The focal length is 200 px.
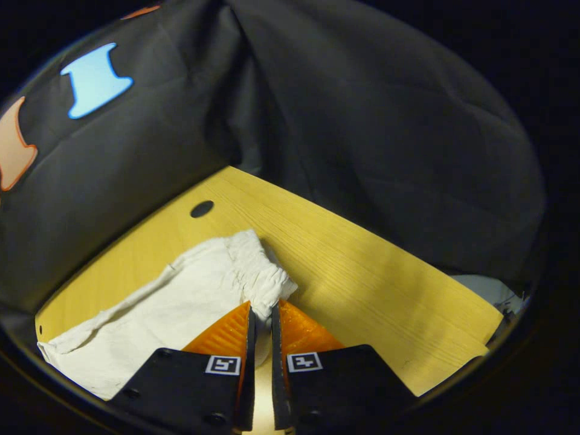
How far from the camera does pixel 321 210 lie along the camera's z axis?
31.0cm

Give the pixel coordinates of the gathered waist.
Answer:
(260, 272)

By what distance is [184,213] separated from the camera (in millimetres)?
396

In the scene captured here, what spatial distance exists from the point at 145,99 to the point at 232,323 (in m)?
0.500

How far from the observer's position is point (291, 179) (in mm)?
692

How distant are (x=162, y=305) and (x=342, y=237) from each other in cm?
26.3

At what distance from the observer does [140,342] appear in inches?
5.67

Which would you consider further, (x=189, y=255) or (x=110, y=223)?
(x=110, y=223)

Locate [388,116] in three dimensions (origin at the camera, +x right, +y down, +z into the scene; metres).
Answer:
(0.260, -0.283, 0.382)

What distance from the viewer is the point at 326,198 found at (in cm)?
66.2

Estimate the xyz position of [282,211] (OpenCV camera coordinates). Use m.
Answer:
(-0.013, -0.011, 0.329)

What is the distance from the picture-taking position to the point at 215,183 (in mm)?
470

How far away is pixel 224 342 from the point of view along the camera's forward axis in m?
0.075

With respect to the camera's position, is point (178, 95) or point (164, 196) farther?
point (164, 196)

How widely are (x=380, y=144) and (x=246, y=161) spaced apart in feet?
1.339

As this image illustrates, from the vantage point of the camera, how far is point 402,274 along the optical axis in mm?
191

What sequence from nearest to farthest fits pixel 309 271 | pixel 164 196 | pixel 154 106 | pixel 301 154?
pixel 309 271
pixel 154 106
pixel 164 196
pixel 301 154

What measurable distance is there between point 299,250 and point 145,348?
0.859ft
